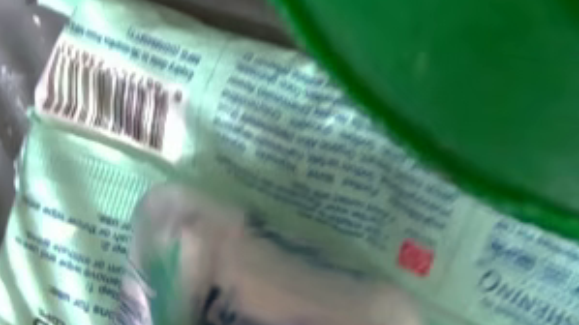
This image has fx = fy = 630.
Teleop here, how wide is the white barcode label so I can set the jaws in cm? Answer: 1.3
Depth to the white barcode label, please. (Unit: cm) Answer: 11.2
